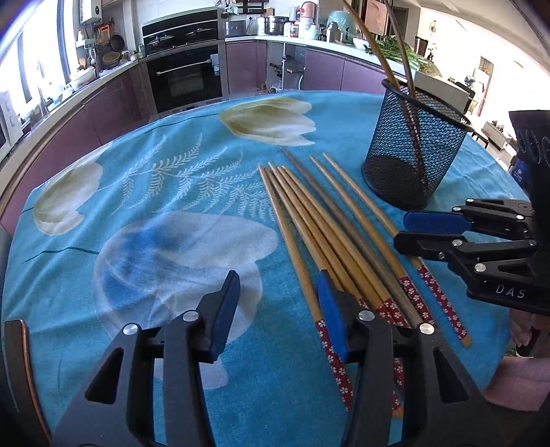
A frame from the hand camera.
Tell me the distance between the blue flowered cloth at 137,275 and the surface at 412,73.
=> Roughly 89.6 centimetres in a straight line.
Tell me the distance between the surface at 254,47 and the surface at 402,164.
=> Roughly 237.6 centimetres in a straight line.
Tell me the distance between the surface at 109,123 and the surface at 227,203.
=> Roughly 128.3 centimetres in a straight line.
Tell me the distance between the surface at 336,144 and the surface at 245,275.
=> Roughly 18.2 centimetres in a straight line.
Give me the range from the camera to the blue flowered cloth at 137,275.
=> The depth is 12.4 centimetres.
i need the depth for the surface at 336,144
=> 22.9 centimetres.
